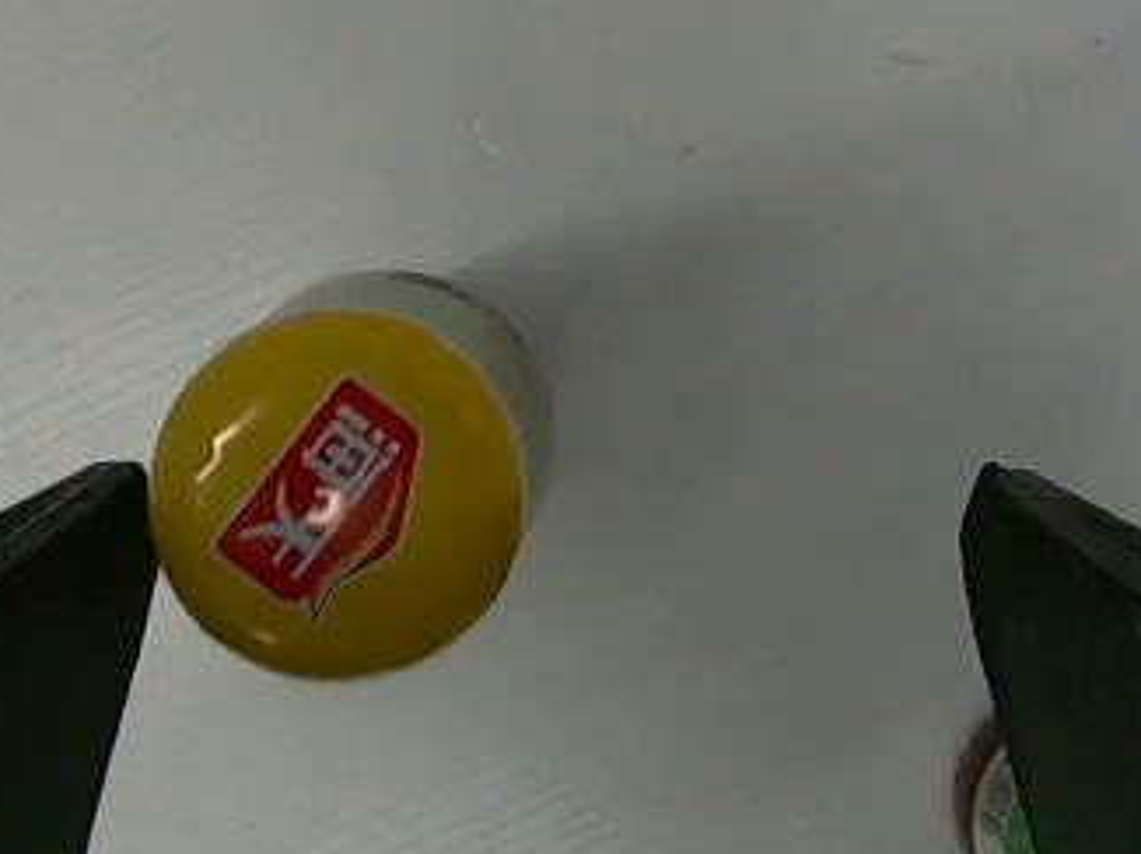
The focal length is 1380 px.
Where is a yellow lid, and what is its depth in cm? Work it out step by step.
Pixel: (341, 467)
Edge pixels: (158, 540), (525, 424)
Size in pixels = sqrt((525 - 158)**2 + (540 - 424)**2) = 385 px
Real size ~ 3.3 cm
Distance = focal length * real size / size in pixels = 1380 * 3.3 / 385 = 11.8 cm
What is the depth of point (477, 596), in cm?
12.0
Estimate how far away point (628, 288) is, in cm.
30.9
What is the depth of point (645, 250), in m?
0.310
